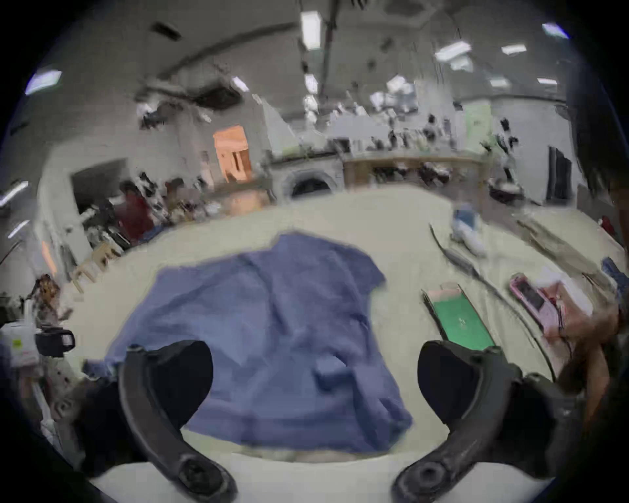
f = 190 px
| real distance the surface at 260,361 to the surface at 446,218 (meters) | 0.7 |
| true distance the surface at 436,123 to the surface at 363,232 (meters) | 4.3 |
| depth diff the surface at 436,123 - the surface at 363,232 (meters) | 2.3 |
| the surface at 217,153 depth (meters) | 5.4 |
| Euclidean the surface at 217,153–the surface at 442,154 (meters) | 6.7 |
